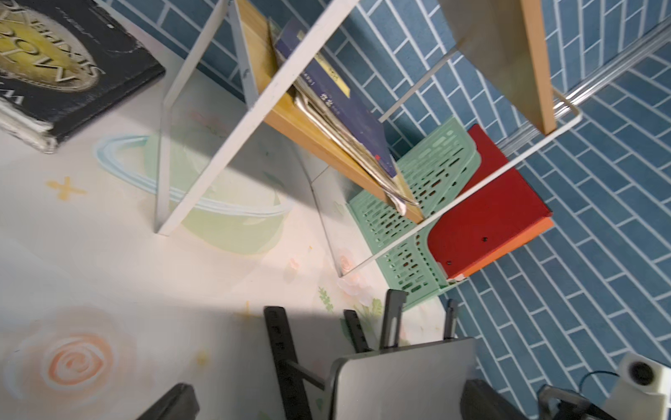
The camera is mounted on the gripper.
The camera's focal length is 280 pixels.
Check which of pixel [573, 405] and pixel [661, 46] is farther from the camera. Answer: Pixel [661, 46]
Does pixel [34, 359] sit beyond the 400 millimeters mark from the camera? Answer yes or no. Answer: No
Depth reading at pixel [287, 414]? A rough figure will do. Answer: 249 millimeters
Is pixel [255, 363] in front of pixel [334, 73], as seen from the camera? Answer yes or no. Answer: Yes
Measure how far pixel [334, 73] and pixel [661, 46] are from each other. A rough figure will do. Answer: 861 millimeters
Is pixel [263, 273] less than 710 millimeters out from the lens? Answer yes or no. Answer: Yes
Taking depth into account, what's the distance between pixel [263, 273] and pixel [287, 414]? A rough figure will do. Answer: 141 millimeters
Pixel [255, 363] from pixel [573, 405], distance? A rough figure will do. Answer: 334 millimeters
